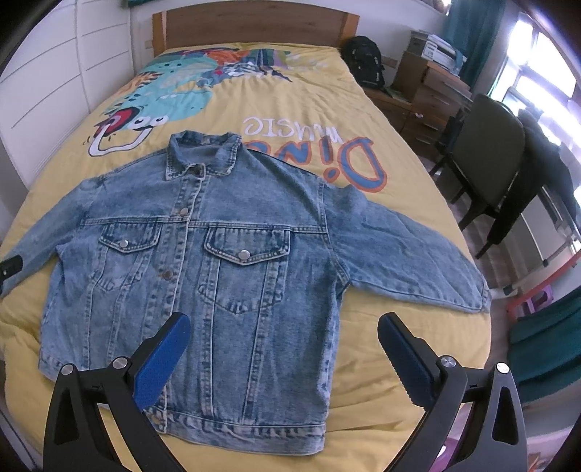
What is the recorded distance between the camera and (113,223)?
12.57 inches

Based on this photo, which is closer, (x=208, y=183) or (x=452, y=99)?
(x=208, y=183)

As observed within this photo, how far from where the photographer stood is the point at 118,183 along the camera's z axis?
14.40 inches

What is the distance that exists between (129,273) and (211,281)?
0.14 metres

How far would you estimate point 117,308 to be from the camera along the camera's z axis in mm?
253

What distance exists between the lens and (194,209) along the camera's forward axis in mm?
356

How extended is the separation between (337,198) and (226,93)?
0.64m

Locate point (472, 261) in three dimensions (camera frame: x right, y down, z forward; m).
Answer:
(0.440, 0.031, 0.397)

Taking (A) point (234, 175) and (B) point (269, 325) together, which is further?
(A) point (234, 175)

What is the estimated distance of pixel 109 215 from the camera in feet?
1.07

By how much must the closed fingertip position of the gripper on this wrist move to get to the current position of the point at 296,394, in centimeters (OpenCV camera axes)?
(1.1, 14.2, 10.5)

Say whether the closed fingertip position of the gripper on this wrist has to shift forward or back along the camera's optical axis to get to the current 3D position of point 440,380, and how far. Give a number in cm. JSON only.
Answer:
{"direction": "back", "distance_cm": 7.4}

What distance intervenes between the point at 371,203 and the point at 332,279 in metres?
0.19

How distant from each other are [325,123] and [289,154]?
23.8cm

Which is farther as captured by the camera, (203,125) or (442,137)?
(442,137)

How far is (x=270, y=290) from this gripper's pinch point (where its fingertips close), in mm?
179

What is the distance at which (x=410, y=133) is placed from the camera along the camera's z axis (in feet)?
4.75

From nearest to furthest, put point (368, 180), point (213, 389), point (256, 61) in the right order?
1. point (213, 389)
2. point (368, 180)
3. point (256, 61)

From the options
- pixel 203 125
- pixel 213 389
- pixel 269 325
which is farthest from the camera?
pixel 203 125

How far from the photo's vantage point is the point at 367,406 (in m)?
0.23

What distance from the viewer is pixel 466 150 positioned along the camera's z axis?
0.79m

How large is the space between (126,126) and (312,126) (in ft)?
1.97

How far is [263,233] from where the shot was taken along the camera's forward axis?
0.34 m

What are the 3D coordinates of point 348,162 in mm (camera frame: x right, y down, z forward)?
(146, -204, 492)

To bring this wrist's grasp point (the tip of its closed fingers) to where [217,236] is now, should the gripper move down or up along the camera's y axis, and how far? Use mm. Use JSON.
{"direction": "up", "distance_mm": 54}

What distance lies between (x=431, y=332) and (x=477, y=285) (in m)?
0.18

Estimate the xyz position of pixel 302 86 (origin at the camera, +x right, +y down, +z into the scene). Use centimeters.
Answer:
(6.9, -70.8, 79.9)
